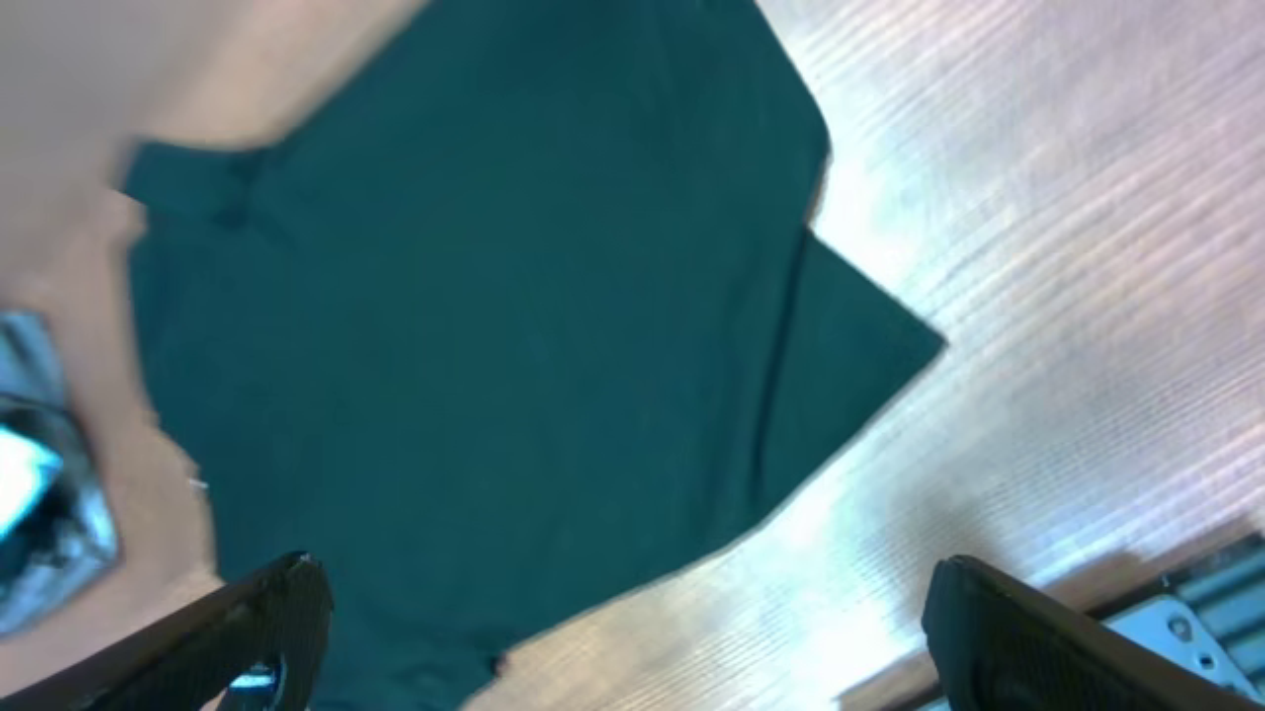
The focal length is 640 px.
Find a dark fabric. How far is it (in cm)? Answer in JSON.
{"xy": [520, 348], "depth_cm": 46.1}
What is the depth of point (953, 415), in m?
0.37
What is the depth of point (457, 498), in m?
0.48
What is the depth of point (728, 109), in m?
0.40
